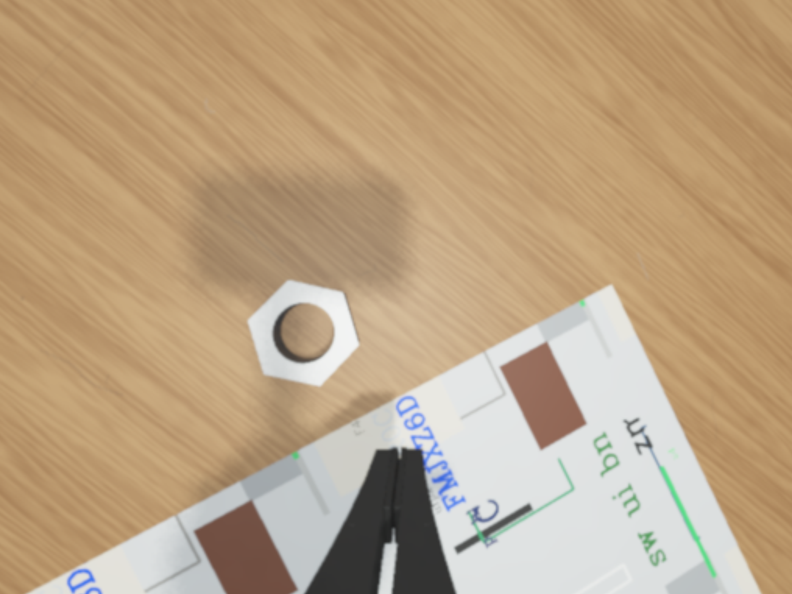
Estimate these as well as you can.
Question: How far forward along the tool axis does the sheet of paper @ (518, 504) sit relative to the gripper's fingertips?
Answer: 2.3 inches.

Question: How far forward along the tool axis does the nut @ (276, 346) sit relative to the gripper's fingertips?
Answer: 2.1 inches.

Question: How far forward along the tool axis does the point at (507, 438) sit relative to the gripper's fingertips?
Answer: 2.6 inches.

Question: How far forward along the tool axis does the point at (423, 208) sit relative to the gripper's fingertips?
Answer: 3.9 inches.

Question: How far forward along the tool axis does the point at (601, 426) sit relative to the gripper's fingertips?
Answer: 2.9 inches.

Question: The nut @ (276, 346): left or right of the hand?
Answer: Left.

